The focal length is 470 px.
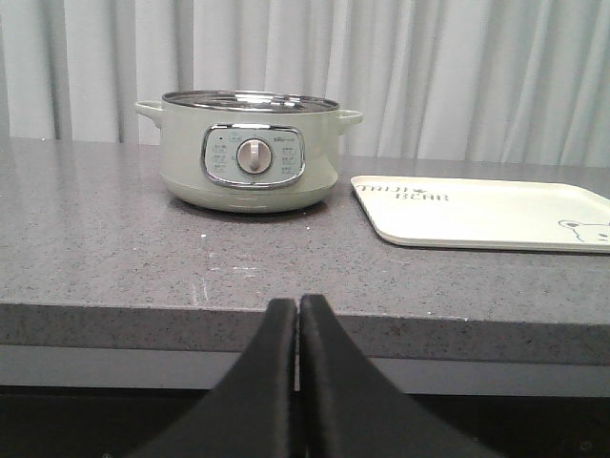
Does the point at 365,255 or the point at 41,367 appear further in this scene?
the point at 365,255

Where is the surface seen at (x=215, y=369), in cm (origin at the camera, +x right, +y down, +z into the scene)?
(-6.8, 13.8, 41.2)

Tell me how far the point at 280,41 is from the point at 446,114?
0.37 meters

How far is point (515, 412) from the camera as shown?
440mm

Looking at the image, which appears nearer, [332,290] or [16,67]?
[332,290]

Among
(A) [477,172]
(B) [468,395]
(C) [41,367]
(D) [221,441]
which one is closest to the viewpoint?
(D) [221,441]

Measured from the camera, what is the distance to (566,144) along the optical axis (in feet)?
3.30

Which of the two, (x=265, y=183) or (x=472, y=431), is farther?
(x=265, y=183)

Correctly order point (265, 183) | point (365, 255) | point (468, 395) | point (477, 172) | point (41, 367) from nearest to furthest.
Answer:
point (41, 367) → point (468, 395) → point (365, 255) → point (265, 183) → point (477, 172)

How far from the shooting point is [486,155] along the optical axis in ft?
3.34

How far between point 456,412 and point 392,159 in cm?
61.1

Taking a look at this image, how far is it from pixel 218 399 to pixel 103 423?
1.379 ft

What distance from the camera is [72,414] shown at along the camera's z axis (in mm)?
423

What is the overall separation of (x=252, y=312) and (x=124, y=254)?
164mm

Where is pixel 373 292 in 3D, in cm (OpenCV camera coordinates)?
(7.1, 7.4, 42.4)

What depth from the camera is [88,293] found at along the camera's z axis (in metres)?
0.40

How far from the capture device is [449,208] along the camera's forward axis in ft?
2.16

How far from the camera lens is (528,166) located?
0.99 meters

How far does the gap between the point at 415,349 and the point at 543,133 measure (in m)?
0.80

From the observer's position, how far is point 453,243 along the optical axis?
1.719 feet

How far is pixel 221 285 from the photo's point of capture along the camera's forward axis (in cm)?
42.2

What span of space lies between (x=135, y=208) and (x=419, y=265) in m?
0.35

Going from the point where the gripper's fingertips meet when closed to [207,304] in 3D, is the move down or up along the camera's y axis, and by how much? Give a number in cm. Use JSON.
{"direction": "down", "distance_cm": 4.8}

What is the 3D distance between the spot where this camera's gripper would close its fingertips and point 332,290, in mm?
309

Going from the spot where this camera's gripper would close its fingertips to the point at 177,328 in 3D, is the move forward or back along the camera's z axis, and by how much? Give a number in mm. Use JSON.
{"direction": "forward", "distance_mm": 270}

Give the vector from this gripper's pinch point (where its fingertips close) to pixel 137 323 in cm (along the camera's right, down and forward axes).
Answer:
(-12.7, 6.3, 26.8)

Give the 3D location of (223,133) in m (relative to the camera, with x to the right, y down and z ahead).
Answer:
(-0.079, -0.086, 0.532)
